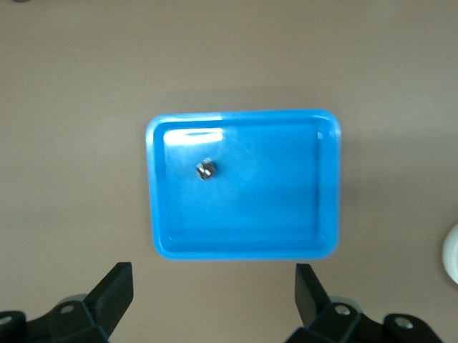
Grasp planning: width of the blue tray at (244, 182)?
About 33.5 cm.

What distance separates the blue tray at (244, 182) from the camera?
About 51.6 cm.

